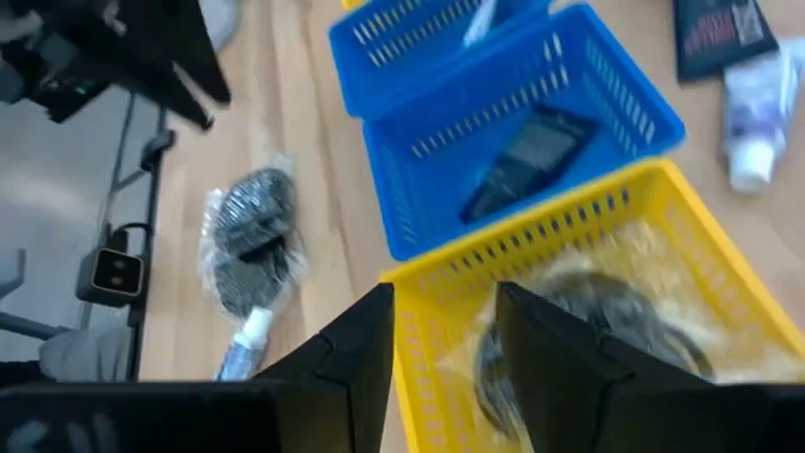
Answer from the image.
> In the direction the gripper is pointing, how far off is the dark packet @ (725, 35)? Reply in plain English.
For the fingertips to be even with the dark packet @ (725, 35), the arm must advance 6.4 inches.
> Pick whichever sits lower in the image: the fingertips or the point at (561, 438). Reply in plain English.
In the image, the point at (561, 438) appears lower than the fingertips.
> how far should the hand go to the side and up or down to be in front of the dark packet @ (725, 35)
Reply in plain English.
The planar move that aligns the end effector with the dark packet @ (725, 35) is 6.9 inches right and 3.1 inches up.
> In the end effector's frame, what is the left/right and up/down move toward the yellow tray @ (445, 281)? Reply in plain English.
The sideways and vertical offset from the gripper's axis to the yellow tray @ (445, 281) is 0.5 inches right and 2.0 inches down.
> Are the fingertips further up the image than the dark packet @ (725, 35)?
No.
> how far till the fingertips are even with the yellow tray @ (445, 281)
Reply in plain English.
The along-axis distance from the fingertips to the yellow tray @ (445, 281) works out to 4.1 inches.
